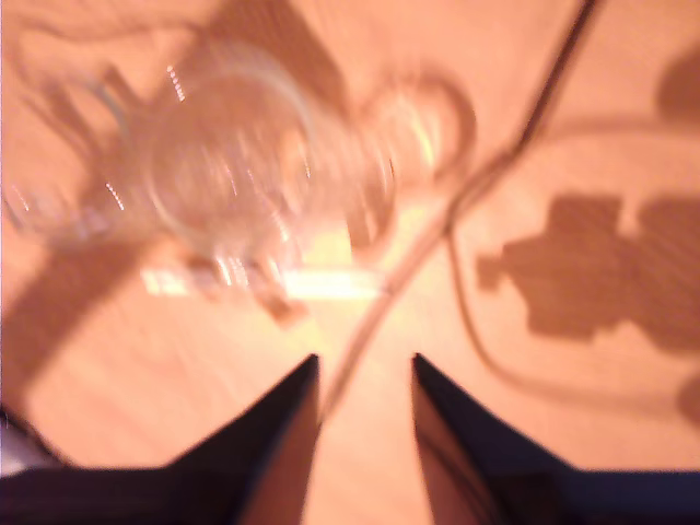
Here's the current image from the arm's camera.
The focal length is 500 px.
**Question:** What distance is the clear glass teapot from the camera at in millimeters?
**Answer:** 286

